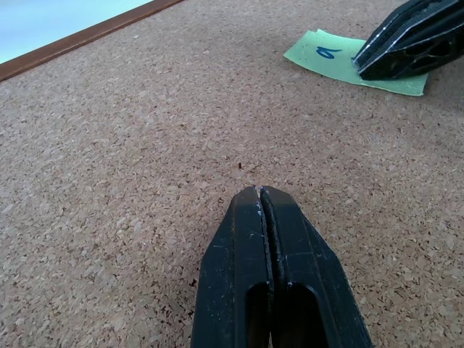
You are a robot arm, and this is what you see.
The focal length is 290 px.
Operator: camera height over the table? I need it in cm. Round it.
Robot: around 9 cm
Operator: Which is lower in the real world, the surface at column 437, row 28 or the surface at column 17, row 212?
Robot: the surface at column 17, row 212
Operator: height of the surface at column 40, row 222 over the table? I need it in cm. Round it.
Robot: around 0 cm
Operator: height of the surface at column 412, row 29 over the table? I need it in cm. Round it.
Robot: around 3 cm
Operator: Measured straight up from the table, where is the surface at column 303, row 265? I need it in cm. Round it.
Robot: around 3 cm
